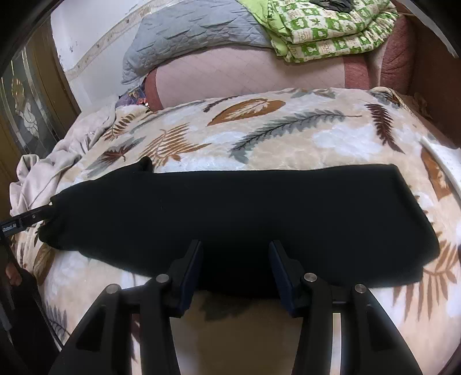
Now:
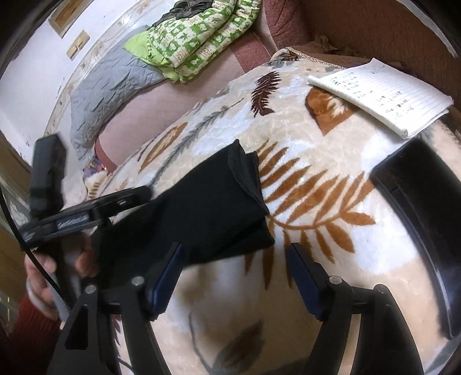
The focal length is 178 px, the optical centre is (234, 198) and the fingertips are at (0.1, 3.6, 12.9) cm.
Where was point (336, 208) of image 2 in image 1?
[444, 265]
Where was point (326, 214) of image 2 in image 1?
[440, 267]
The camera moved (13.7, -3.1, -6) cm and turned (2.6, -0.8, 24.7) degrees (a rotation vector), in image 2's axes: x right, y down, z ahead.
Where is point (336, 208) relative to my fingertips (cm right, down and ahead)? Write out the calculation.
Match in image 1: (444, 265)
Lens distortion: too large to triangulate
Estimated depth ≈ 11.9 cm
Right of the camera ≈ 7.7 cm
Down from the camera ≈ 0.7 cm
Offset = (right, down, depth) - fingertips = (7.7, 0.7, 11.9) - (0.1, 3.6, 12.9) = (7.6, -2.9, -1.0) cm
Is that point where the fingertips would close? no
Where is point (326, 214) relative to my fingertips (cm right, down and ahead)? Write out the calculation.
Match in image 1: (440, 267)
Lens distortion: too large to triangulate
Estimated depth ≈ 12.1 cm
Right of the camera ≈ 6.8 cm
Down from the camera ≈ 1.2 cm
Offset = (right, down, depth) - fingertips = (6.8, 1.2, 12.1) - (0.1, 3.6, 12.9) = (6.7, -2.4, -0.8) cm
Is that point where the fingertips would close? no
